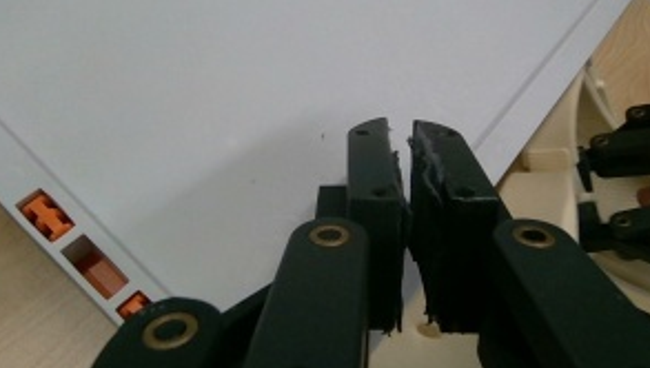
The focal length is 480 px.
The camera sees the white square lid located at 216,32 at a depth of 119 mm.
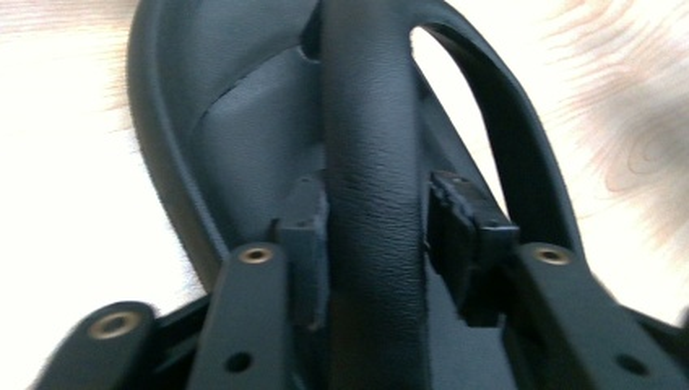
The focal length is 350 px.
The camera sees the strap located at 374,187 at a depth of 82 mm.
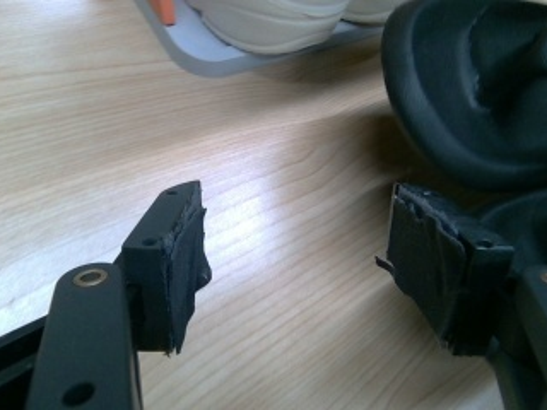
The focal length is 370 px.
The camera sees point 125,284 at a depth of 70 mm.
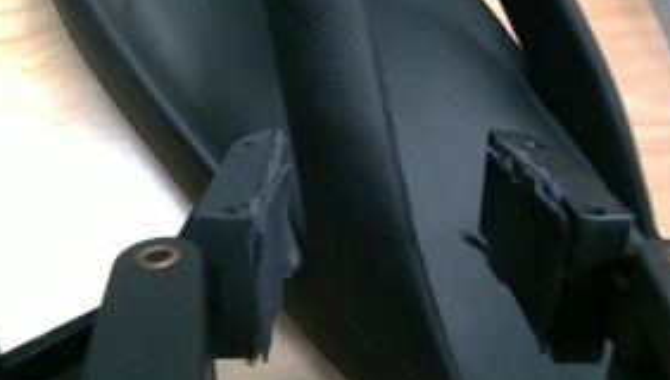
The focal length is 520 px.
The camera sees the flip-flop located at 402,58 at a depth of 175 mm.
